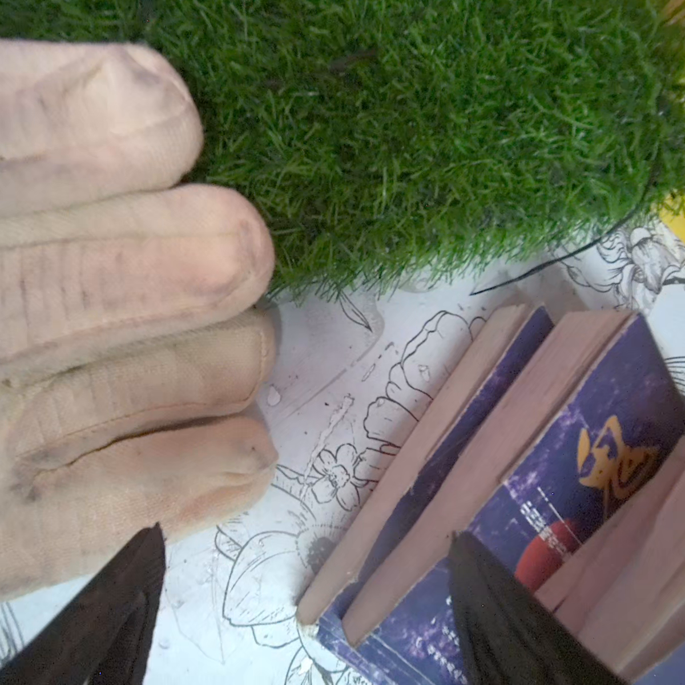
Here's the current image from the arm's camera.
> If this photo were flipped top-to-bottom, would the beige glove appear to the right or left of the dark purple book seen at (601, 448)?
left
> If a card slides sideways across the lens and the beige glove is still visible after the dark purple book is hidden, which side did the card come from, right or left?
right
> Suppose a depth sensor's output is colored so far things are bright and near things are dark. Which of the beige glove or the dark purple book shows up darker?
the beige glove
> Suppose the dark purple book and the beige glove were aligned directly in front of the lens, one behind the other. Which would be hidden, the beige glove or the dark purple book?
the dark purple book
